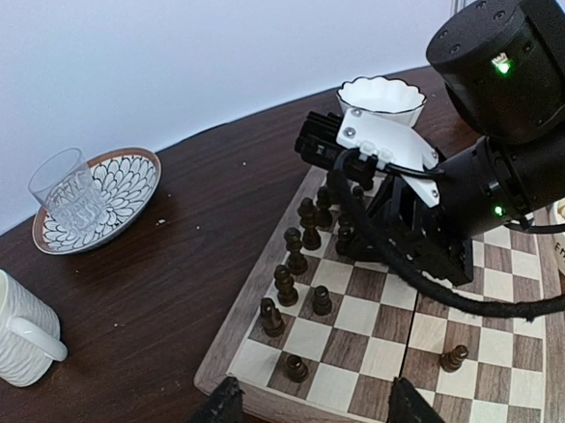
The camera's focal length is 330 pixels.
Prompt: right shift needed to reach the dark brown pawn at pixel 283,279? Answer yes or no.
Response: no

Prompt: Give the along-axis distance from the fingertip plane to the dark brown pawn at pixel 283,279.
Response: approx. 13.5 cm

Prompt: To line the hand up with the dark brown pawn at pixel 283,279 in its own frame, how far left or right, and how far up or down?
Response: left by 2.4 cm, down by 4.6 cm

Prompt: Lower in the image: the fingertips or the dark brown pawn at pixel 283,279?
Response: the fingertips

